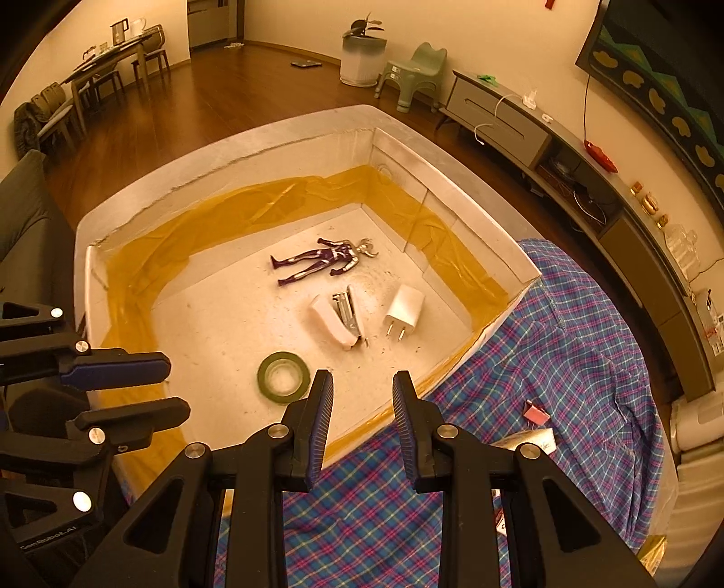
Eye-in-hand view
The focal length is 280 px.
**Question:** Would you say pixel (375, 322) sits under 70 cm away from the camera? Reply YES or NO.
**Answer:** YES.

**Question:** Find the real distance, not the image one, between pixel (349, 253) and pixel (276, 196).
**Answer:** 0.10 m.

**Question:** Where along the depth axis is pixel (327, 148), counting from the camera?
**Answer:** 0.25 m.

